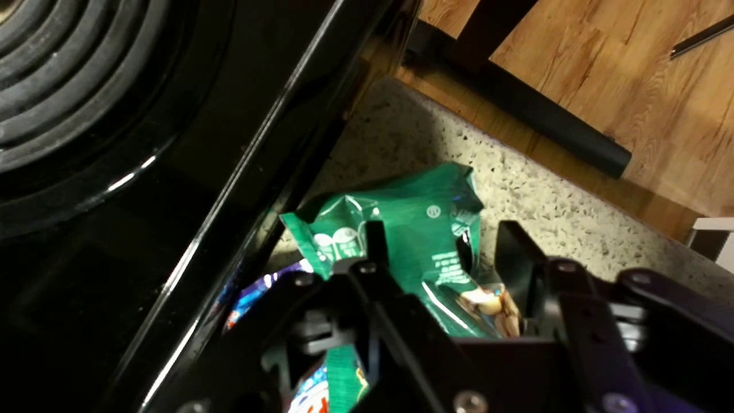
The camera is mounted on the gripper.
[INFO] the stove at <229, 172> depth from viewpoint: 18.1 centimetres.
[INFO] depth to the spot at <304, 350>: 11.6 centimetres.
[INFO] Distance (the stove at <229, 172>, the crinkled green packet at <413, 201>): 8.0 centimetres.
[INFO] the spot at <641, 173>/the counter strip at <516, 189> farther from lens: The spot at <641, 173>.
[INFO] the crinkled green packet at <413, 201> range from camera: 16.8 centimetres.
